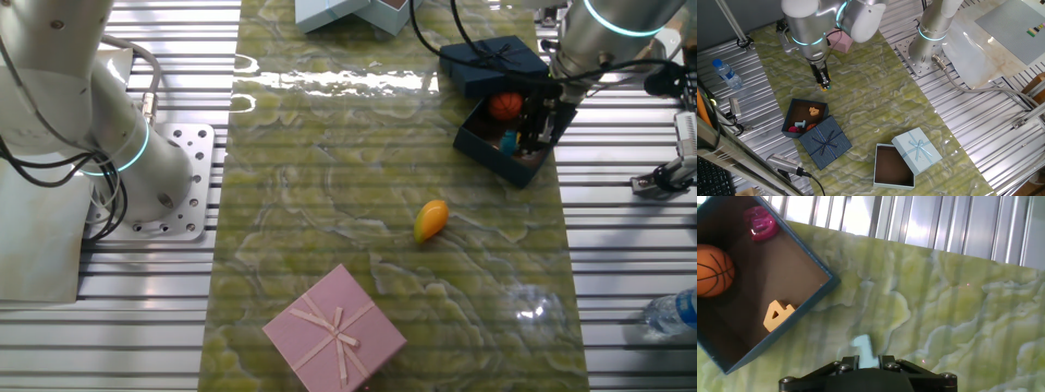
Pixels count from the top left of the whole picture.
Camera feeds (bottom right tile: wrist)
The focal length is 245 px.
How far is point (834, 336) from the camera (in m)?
0.318
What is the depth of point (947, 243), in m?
0.325
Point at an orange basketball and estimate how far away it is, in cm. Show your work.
Location: (712, 269)
Edges: (716, 247), (716, 295)
Size in the image = 295 - 247 = 48 px
Physical size ~ 5.4 cm
Distance = focal length * physical size / size in the image = 245 * 5.4 / 48 = 27.6 cm
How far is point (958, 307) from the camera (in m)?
0.322
